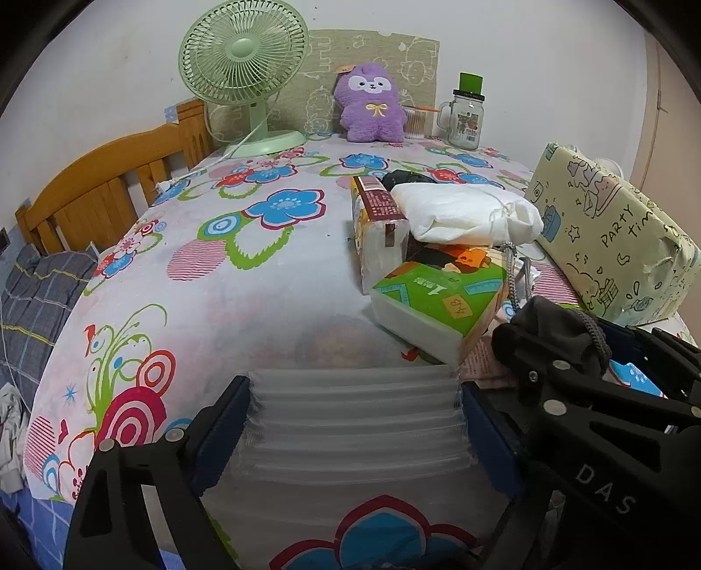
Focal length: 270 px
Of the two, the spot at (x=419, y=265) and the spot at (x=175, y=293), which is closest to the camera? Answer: The spot at (x=419, y=265) is closer.
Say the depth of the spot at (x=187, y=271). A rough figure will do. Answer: The camera is 181 mm from the spot at (x=187, y=271).
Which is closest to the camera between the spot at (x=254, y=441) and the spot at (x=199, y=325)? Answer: The spot at (x=254, y=441) is closest.
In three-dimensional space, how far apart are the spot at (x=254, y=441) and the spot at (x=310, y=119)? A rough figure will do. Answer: It's about 665 mm.
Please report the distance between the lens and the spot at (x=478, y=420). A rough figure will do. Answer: I'd estimate 85 mm.
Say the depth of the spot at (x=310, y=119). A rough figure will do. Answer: 529 mm, roughly.
